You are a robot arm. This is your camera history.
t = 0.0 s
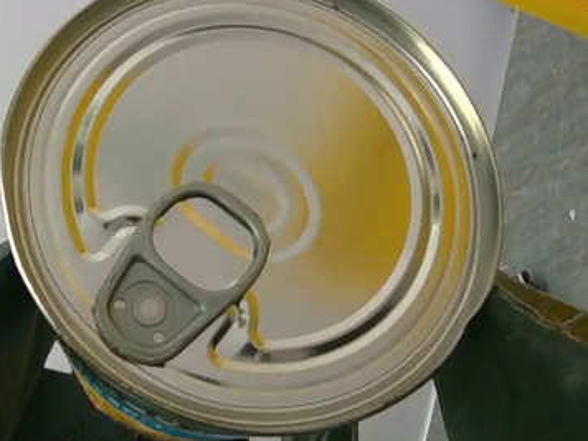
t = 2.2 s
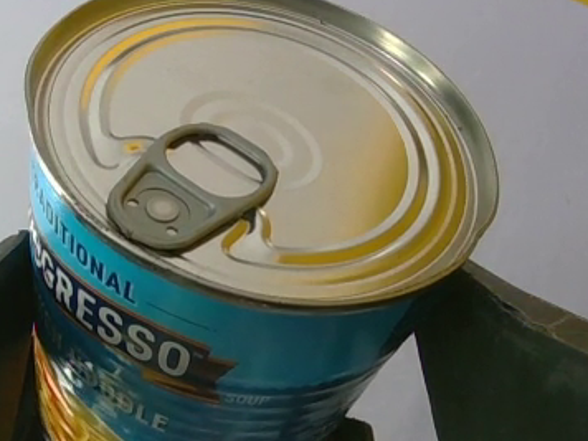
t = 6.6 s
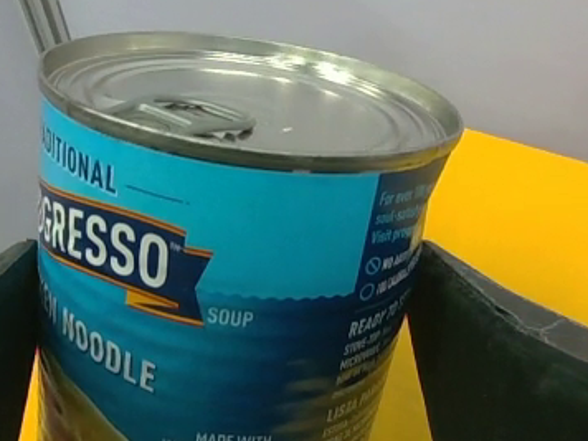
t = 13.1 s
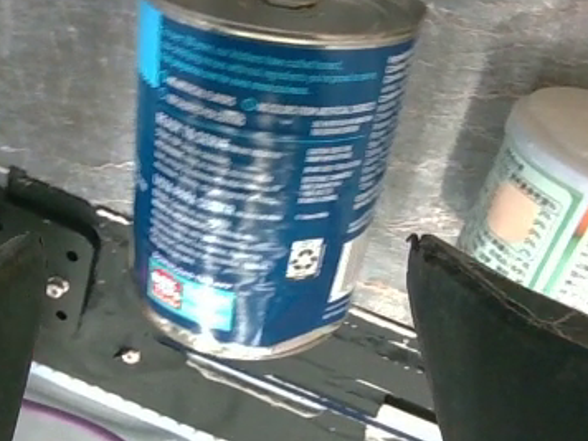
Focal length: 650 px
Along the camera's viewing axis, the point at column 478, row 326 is 4.5 inches out.
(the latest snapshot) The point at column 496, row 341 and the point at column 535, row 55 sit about 6.0 inches from each other.
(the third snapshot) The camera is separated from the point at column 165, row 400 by 4.4 inches.
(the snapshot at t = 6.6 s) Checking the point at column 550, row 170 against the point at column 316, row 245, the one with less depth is the point at column 316, row 245.
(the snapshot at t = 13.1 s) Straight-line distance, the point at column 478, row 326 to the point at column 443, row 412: 1.1 inches.
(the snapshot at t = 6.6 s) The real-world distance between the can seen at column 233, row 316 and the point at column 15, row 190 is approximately 29.7 inches.
